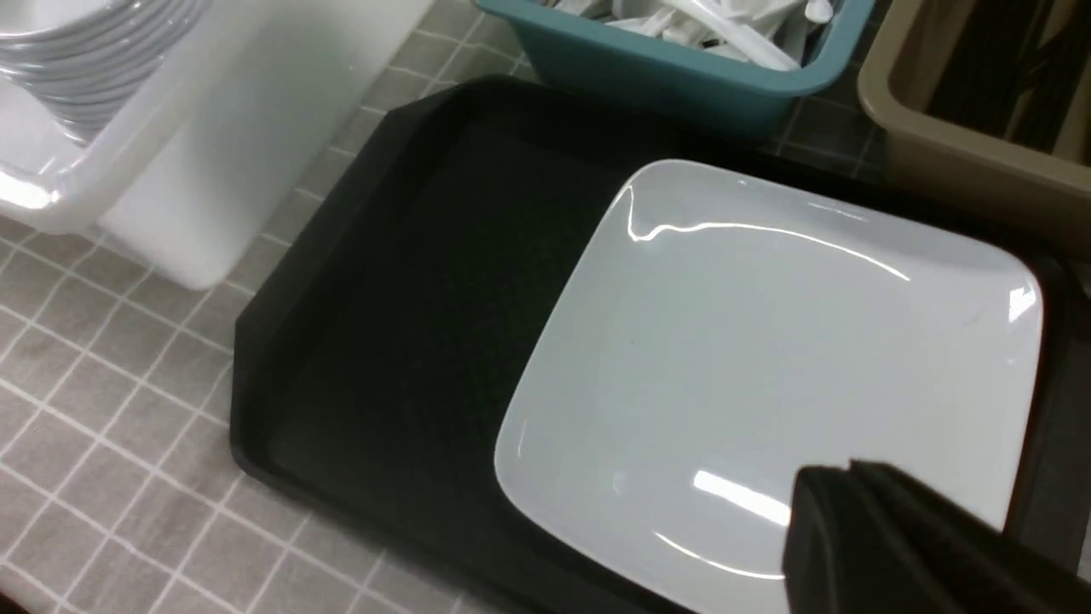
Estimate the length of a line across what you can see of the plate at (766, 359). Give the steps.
Real span: about 24.9 cm
Edge pixels: (539, 340), (1015, 477)
Span in pixels = sqrt((1015 - 539)^2 + (477 - 340)^2) = 495 px
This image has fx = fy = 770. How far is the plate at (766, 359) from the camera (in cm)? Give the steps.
Distance from the camera = focal length * real span / span in pixels = 770 * 24.9 / 495 = 38.7 cm
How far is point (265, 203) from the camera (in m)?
0.497
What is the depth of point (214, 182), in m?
0.446
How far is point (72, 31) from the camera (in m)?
0.397
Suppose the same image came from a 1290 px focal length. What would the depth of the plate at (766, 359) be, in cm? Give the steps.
Distance from the camera = focal length * real span / span in pixels = 1290 * 24.9 / 495 = 64.9 cm
